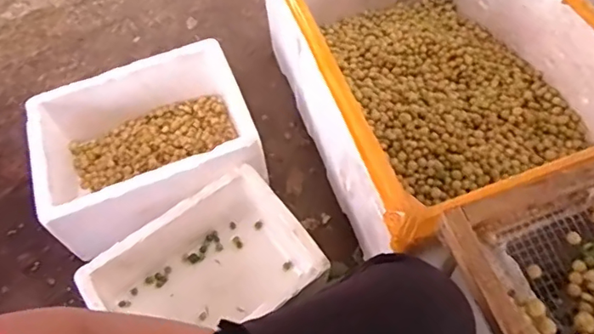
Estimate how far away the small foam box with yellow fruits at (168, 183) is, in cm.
87.7
